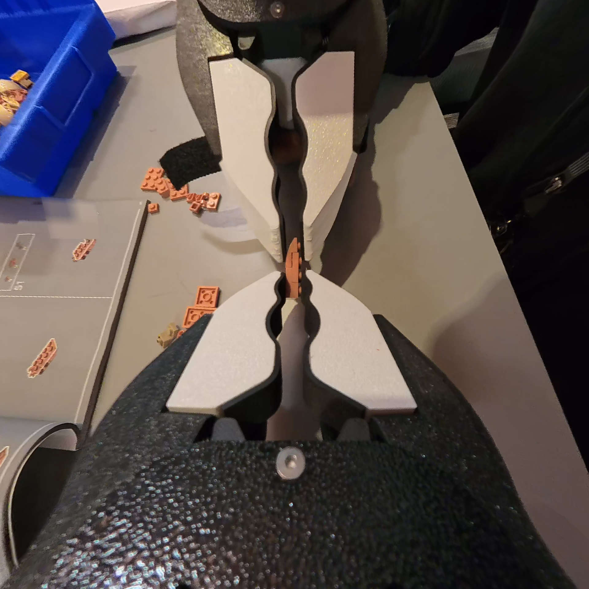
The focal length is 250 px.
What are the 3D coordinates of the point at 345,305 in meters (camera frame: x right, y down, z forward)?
(0.020, 0.004, 0.100)

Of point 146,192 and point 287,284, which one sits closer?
point 287,284

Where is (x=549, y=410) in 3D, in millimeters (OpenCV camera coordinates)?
(143, 65, 139)

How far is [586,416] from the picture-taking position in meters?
0.140

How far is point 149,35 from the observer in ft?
1.018

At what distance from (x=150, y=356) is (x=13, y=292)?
5.58 inches

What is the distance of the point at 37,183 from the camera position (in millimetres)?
221

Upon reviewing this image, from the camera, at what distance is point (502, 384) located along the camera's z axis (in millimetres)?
146

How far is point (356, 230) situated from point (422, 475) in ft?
0.546

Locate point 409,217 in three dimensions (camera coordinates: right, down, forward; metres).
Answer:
(0.087, -0.058, 0.188)

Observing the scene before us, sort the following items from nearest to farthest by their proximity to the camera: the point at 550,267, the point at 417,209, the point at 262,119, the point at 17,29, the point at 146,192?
the point at 262,119
the point at 550,267
the point at 417,209
the point at 146,192
the point at 17,29

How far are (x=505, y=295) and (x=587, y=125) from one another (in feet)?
0.305

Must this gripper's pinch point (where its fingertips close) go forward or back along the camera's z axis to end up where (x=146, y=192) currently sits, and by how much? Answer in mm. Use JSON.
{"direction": "forward", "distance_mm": 85}

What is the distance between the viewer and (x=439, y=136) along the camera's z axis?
207mm

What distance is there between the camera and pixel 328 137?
0.113 m

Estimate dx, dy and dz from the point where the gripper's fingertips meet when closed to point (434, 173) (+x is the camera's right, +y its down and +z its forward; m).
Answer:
(0.112, -0.086, 0.054)

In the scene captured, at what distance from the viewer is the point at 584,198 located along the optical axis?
0.420ft

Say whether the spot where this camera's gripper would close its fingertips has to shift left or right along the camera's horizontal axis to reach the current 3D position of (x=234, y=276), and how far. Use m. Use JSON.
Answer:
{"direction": "left", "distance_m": 0.046}

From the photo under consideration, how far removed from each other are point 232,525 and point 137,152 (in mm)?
308

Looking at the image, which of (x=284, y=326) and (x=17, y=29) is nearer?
(x=284, y=326)

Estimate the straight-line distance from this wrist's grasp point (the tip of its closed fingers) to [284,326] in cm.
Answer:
4.5

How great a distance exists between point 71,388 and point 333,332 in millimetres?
197

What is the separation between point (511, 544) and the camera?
41 mm

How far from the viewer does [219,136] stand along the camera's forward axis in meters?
0.114

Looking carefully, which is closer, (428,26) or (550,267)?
(550,267)

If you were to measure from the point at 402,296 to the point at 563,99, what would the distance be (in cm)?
13.2

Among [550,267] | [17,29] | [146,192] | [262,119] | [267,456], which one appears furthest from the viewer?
[17,29]
